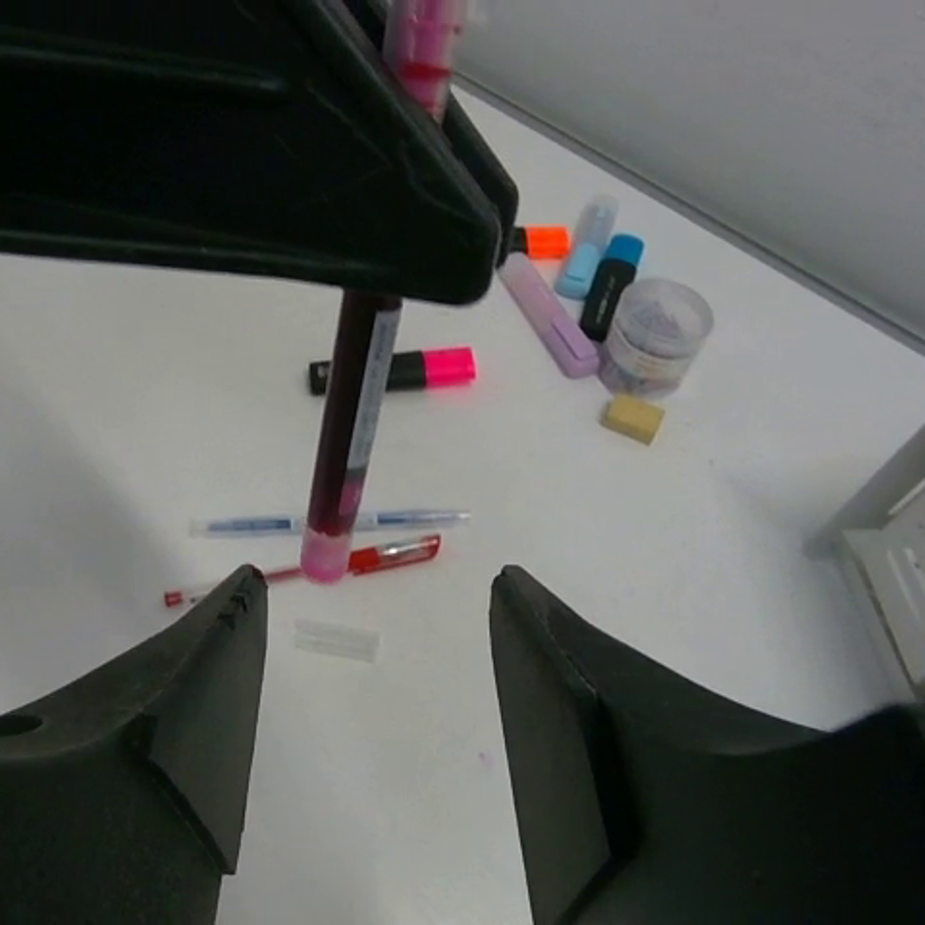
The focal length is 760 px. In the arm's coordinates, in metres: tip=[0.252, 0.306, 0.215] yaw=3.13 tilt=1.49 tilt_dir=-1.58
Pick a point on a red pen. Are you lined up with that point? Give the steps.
Red pen: pixel (415, 550)
Spot straight below the gripper: (364, 840)
Offset right in the picture ≈ 0.026 m
Offset up in the picture ≈ 0.143 m
Picture right, in the arm's axes = (cos(yaw), sin(yaw)) = (cos(3.13), sin(3.13)) = (-1.000, 0.012)
Picture up, in the arm's axes = (-sin(yaw), cos(yaw)) = (-0.012, -1.000)
Move = offset right * picture right + offset up * picture up = 0.026 * (-1.000, 0.012) + 0.143 * (-0.012, -1.000) = (-0.028, -0.143) m
Target = tip + move = (0.252, 0.306) + (-0.028, -0.143) = (0.224, 0.163) m
Distance to move = sqrt((-0.028)^2 + (-0.143)^2) = 0.146 m
Lined up (within 0.02 m)? 0.146 >= 0.02, so no
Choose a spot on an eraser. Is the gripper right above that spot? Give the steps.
Eraser: pixel (631, 415)
Spot straight below the gripper: (364, 840)
Offset right in the picture ≈ 0.162 m
Offset up in the picture ≈ 0.240 m
Picture right, in the arm's axes = (cos(yaw), sin(yaw)) = (cos(3.13), sin(3.13)) = (-1.000, 0.012)
Picture up, in the arm's axes = (-sin(yaw), cos(yaw)) = (-0.012, -1.000)
Move = offset right * picture right + offset up * picture up = 0.162 * (-1.000, 0.012) + 0.240 * (-0.012, -1.000) = (-0.165, -0.238) m
Target = tip + move = (0.252, 0.306) + (-0.165, -0.238) = (0.087, 0.068) m
Distance to move = sqrt((-0.165)^2 + (-0.238)^2) = 0.290 m
Lined up (within 0.02 m)? 0.290 >= 0.02, so no
